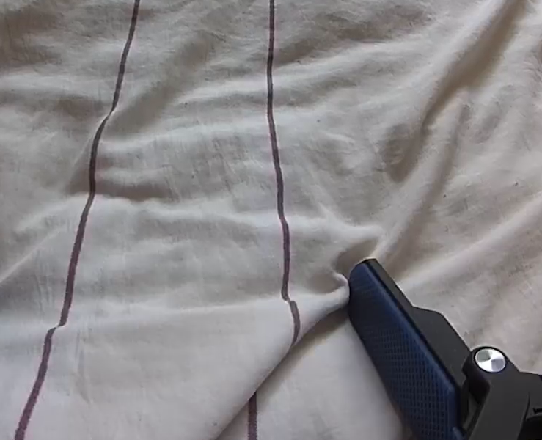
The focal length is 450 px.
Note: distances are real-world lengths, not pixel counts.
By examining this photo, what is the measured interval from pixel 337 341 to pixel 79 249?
68mm

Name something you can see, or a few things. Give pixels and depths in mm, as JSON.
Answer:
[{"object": "white striped bedsheet", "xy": [199, 62], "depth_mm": 148}]

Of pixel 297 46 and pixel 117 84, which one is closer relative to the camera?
pixel 117 84

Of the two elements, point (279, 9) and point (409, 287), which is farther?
point (279, 9)

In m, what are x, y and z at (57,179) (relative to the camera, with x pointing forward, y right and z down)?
(0.118, -0.060, -0.011)

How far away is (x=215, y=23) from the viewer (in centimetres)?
15.5

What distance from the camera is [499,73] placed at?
17.7 centimetres

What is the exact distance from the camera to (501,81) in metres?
0.175

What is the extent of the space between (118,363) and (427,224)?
0.093 m

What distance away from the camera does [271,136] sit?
0.138 m

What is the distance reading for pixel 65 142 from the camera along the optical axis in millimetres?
123

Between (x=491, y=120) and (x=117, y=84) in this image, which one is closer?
(x=117, y=84)

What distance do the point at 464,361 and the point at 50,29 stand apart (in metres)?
0.159

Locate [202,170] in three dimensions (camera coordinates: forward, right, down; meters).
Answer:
(0.128, -0.019, -0.014)

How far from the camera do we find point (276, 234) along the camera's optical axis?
120mm

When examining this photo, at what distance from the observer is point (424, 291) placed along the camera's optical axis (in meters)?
0.116

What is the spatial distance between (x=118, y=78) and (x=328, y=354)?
10.6 centimetres

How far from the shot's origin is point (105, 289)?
0.104 meters
